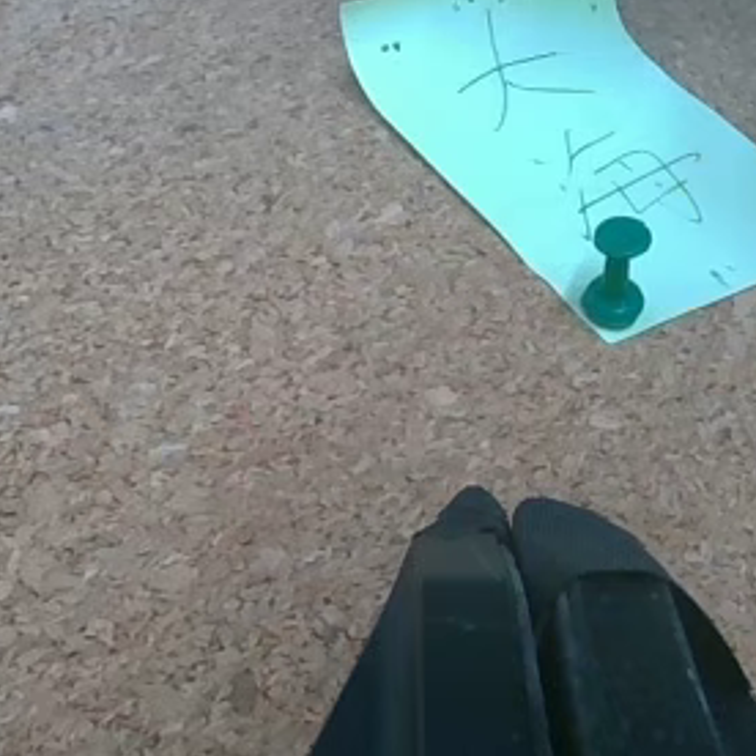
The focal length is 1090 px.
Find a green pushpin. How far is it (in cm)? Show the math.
Pixel: (609, 302)
Opposite edges: (608, 329), (623, 218)
Span in pixels = sqrt((623 - 608)^2 + (329 - 218)^2) = 112 px
Physical span: about 1.4 cm
Distance = focal length * physical span / span in pixels = 1090 * 1.4 / 112 = 13.6 cm
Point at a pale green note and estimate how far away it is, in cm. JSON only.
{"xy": [508, 69], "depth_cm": 17.6}
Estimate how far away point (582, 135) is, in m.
0.16
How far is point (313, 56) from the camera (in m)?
0.17
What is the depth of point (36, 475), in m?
0.11
